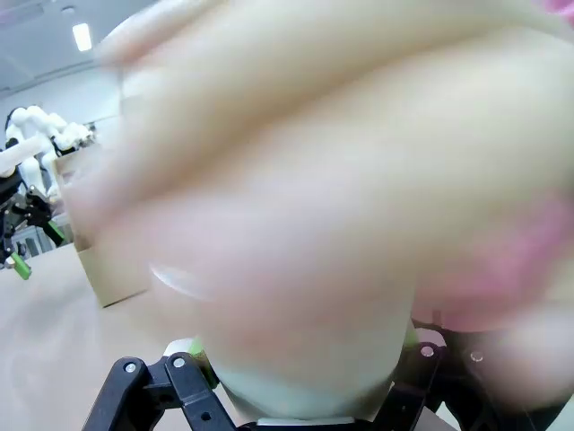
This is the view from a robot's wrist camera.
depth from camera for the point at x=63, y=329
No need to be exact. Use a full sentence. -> Measured from the camera, the point at x=63, y=329 is 37 cm away.
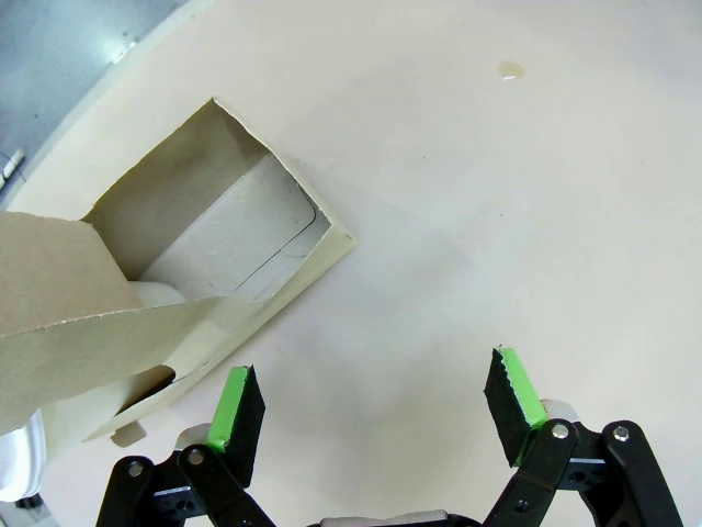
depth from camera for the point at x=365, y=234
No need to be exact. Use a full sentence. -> Measured from the camera, the point at x=365, y=234 is 24 cm away.
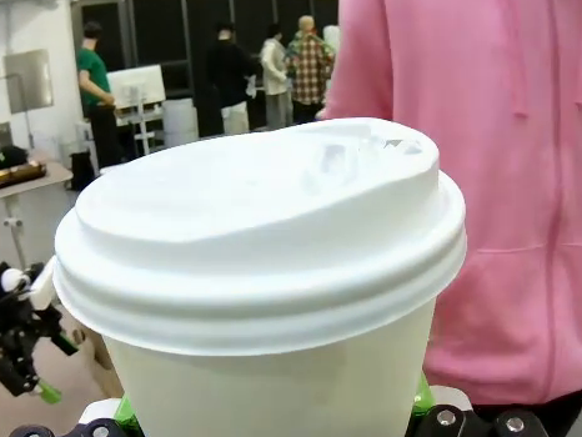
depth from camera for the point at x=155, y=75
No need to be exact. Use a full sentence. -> Measured from the camera, the point at x=155, y=75 is 497 cm away.
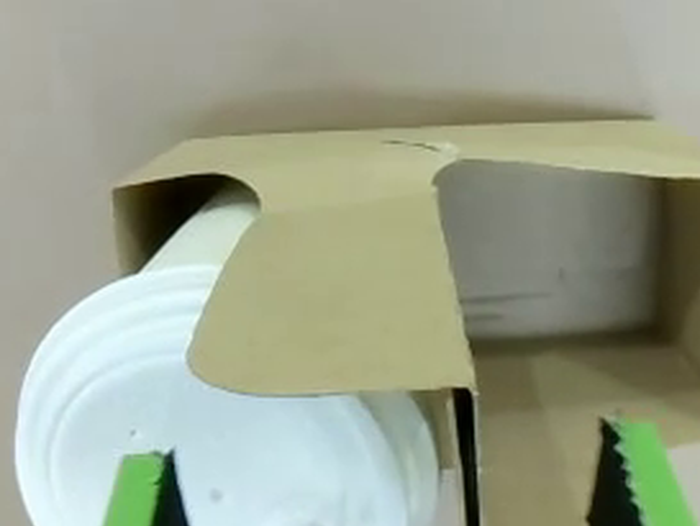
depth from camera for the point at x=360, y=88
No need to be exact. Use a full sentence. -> Measured from the camera, the point at x=360, y=88 is 34 cm away.
